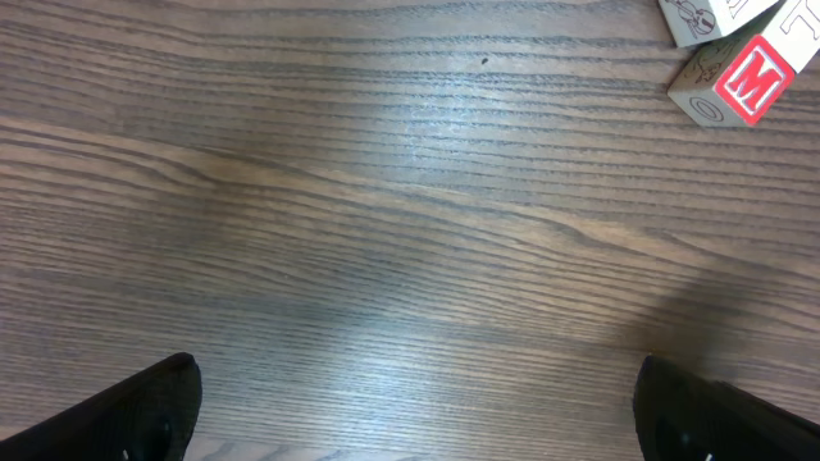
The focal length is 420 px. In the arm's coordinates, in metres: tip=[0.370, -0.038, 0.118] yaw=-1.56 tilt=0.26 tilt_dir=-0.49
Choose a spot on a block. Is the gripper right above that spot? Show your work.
Block: at (701, 19)
Going straight down, the gripper lands at: (378, 242)
Offset right in the image: about 0.146 m
Offset up in the image: about 0.106 m
Image right, in the arm's axes = (cos(yaw), sin(yaw)) = (cos(-1.56), sin(-1.56)) = (0.011, -1.000)
Image up, in the arm's axes = (-sin(yaw), cos(yaw)) = (1.000, 0.011)
Move = offset right * image right + offset up * image up = 0.146 * (0.011, -1.000) + 0.106 * (1.000, 0.011) = (0.108, -0.145) m
Goal = tip + move = (0.370, -0.038) + (0.108, -0.145) = (0.478, -0.183) m
Length of the move = sqrt(0.108^2 + (-0.145)^2) = 0.181 m
Lined up (within 0.02 m)? 0.181 >= 0.02, so no
